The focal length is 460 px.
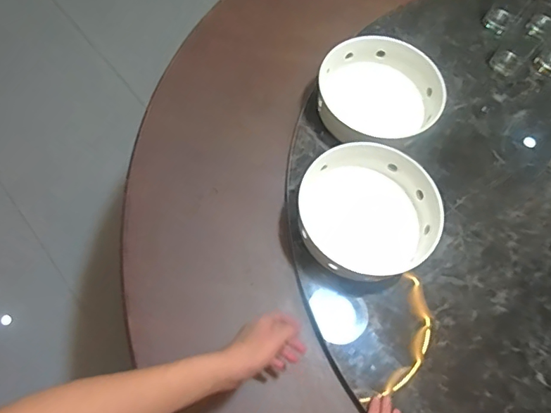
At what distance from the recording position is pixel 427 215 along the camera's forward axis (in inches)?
31.51

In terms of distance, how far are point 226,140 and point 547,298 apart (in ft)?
2.191

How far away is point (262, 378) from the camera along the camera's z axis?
72.3 centimetres

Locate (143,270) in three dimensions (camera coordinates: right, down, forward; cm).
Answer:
(-22.9, 11.1, 78.2)

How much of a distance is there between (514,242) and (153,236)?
2.094 ft

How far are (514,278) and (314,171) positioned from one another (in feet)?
1.290

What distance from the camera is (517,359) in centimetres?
76.5

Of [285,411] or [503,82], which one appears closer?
[285,411]

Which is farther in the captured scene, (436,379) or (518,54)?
(518,54)

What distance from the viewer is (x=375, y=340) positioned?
0.758 meters

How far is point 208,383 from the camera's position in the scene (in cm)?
53.1

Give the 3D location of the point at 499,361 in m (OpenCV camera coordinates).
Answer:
(0.353, 0.248, 0.750)

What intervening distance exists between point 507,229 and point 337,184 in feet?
1.053

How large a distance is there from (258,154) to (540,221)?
0.555m

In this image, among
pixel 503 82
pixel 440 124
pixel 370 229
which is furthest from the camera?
pixel 503 82

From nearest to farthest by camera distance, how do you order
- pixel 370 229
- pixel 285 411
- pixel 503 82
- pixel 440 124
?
pixel 285 411
pixel 370 229
pixel 440 124
pixel 503 82

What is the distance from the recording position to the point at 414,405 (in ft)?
2.314

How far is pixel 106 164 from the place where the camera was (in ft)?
5.492

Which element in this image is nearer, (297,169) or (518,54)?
(297,169)

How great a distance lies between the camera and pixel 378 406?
70.1 cm

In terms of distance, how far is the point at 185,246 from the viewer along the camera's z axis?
801 mm

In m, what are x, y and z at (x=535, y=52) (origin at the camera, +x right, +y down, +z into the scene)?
(0.553, -0.328, 1.024)

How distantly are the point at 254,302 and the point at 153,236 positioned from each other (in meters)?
0.214
